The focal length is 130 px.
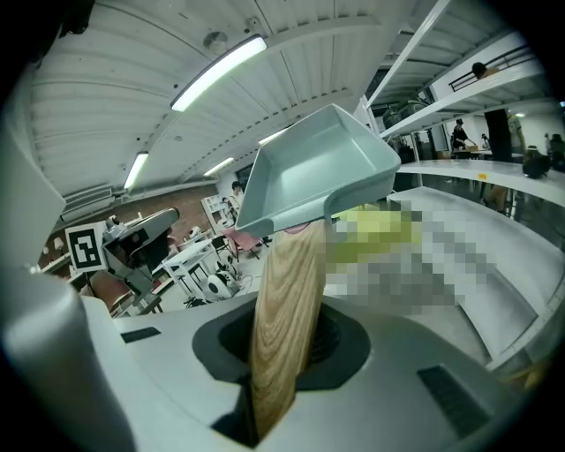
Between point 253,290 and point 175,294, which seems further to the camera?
point 175,294

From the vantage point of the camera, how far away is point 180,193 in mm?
4022

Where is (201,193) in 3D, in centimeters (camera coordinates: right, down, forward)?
(-339.8, -130.8, 491.7)

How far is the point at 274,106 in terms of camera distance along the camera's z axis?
2.307m

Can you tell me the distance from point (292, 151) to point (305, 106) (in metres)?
3.447

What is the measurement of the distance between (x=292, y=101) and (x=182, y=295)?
471.2 cm

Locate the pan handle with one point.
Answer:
[282, 326]

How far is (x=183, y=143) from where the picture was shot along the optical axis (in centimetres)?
222.6

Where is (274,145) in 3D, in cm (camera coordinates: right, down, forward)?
(-1.7, -13.6, 20.6)

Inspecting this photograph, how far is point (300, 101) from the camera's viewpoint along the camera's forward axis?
2334mm

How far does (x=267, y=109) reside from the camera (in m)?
2.357

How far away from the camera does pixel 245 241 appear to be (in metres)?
2.563

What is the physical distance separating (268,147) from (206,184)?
6233 mm

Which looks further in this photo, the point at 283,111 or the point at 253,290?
the point at 283,111

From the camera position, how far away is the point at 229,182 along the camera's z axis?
5560 mm

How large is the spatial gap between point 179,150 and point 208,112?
132.6cm

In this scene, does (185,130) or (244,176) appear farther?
(244,176)

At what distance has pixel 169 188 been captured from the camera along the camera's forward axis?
3.380 meters
